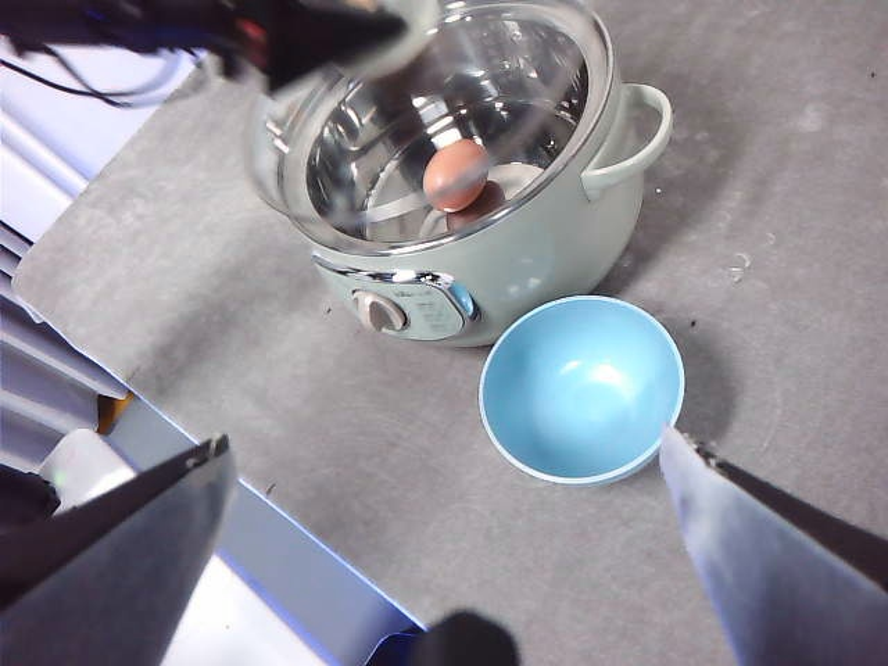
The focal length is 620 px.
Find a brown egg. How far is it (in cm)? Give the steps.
Position in the image: (454, 176)
Endpoints: (430, 201), (482, 149)
Apparent span = √((482 − 430)² + (201 − 149)²) = 74 px
Real span ≈ 5.4 cm
Depth = focal length × real span ÷ apparent span = 620 × 5.4 ÷ 74 = 45.2 cm
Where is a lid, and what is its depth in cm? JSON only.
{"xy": [509, 77], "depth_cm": 45.4}
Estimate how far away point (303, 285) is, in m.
0.573
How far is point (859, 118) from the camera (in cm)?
44.3
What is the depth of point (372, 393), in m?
0.485
